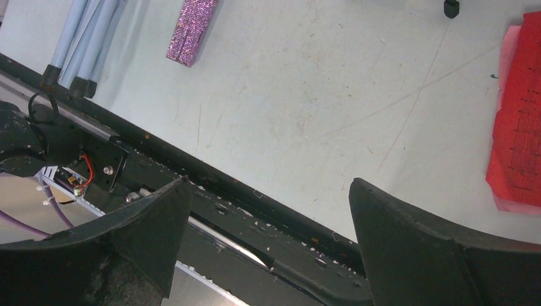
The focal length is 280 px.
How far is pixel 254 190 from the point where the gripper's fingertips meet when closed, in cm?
25.1

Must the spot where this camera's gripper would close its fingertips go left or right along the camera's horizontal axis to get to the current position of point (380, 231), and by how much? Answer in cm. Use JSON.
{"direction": "right", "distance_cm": 4.4}

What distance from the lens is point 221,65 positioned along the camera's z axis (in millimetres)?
389

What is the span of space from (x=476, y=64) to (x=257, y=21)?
0.902 ft

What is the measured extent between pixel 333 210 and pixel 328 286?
10.2 centimetres

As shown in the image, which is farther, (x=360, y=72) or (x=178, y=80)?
(x=178, y=80)

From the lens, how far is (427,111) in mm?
329

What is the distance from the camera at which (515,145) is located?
0.30 metres

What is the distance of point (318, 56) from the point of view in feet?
1.17

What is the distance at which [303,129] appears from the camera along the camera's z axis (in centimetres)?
36.5

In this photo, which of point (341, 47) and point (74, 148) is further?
point (74, 148)

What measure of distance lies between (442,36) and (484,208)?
209mm

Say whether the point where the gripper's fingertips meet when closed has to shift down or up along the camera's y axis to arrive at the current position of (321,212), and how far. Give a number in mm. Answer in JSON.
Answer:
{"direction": "down", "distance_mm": 62}

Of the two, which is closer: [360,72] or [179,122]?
[360,72]

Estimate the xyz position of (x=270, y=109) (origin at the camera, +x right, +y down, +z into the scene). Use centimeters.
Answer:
(-0.3, -5.9, 37.4)

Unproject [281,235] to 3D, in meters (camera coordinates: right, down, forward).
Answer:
(0.011, 0.112, 0.374)

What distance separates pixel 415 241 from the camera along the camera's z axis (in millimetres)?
82

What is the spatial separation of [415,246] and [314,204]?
28.6 cm

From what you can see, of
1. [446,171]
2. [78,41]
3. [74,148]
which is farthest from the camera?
[74,148]

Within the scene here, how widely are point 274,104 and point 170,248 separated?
11.03 inches

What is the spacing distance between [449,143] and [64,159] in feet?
1.73

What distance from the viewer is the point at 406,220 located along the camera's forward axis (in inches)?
3.54

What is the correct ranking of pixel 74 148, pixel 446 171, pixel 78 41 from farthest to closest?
pixel 74 148 > pixel 78 41 > pixel 446 171

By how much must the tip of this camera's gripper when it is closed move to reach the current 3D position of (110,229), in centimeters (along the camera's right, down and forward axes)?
(-4.6, 0.6, -7.0)

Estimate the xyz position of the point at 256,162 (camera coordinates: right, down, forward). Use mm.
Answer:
(-22, 14, 382)

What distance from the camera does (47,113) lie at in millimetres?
447

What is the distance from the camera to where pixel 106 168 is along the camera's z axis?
42.1cm
